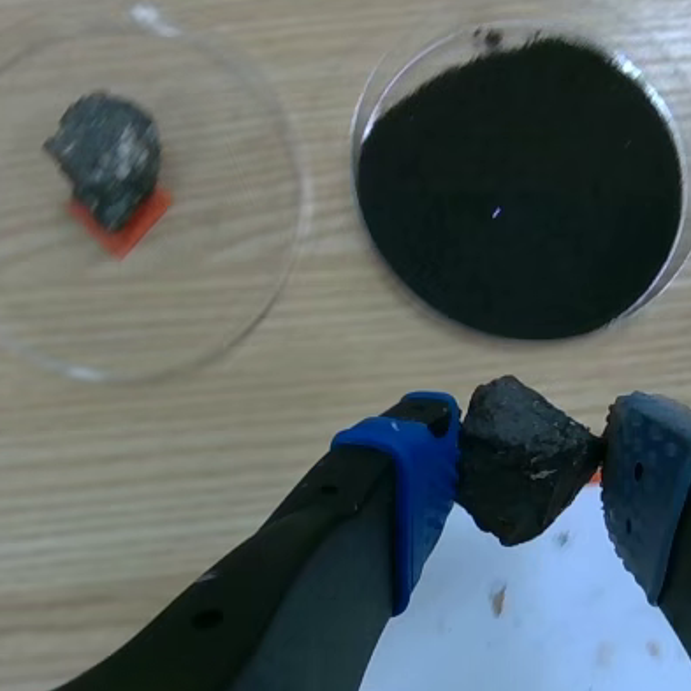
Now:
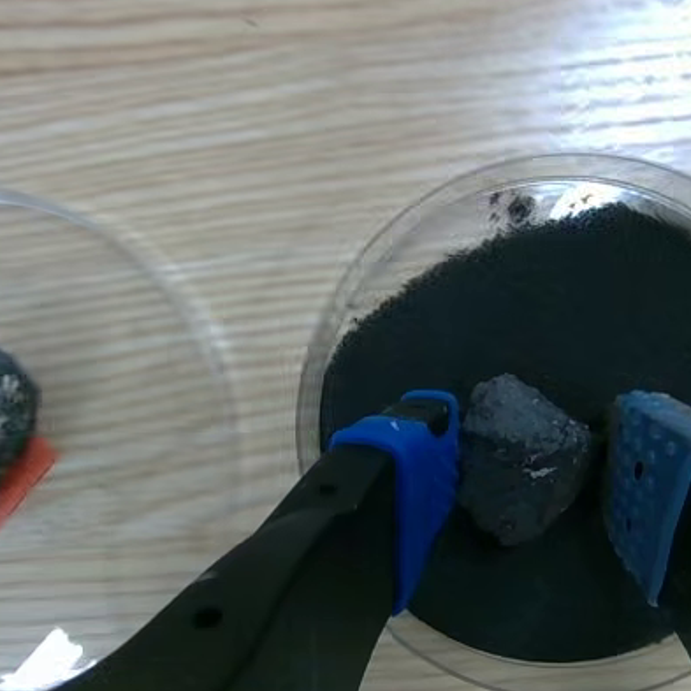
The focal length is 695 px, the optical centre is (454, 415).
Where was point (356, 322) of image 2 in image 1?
[382, 112]
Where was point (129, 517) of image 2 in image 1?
[222, 246]
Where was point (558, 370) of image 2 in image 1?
[523, 141]
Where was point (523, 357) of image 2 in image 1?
[499, 133]
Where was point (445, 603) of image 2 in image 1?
[449, 300]
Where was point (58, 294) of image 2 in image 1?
[176, 92]
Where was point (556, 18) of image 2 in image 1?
out of view
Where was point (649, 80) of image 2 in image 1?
out of view
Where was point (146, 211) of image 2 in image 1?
[240, 38]
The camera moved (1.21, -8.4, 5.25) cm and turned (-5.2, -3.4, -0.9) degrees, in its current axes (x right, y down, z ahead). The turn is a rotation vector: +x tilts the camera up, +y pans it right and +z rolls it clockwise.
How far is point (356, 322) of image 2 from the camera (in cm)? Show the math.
In image 1: (382, 112)
Lens distortion: small
Corrected for the turn = (382, 112) rotated by (5.2, 3.4, 0.9) degrees = (427, 34)
Disparity in y = 34 - 322 = -288 px
Pixels from centre = 34 - 415 = -381 px
Depth = (focal length · move down - pixels from centre · move ahead) / disparity = (695 · (-8.4) - (-381) · 5.25) / (-288) = (-5838 - (-2000.25)) / (-288) = -3837.75 / (-288) = 13.3 cm
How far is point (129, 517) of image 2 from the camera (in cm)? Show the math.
In image 1: (222, 246)
Lens distortion: small
Corrected for the turn = (222, 246) rotated by (5.2, 3.4, 0.9) degrees = (265, 178)
Disparity in y = 178 - 517 = -339 px
Pixels from centre = 178 - 415 = -237 px
Depth = (focal length · move down - pixels from centre · move ahead) / disparity = (695 · (-8.4) - (-237) · 5.25) / (-339) = (-5838 - (-1244.25)) / (-339) = -4593.75 / (-339) = 13.6 cm
